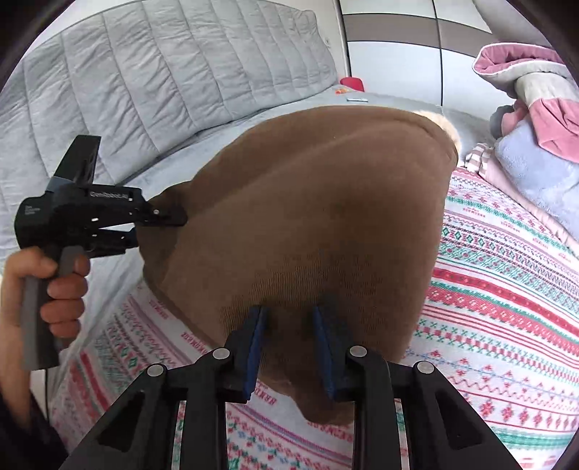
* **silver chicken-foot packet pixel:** Not found.
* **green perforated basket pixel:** Not in this picture.
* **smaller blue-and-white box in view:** No.
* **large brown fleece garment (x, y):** (x=319, y=217)
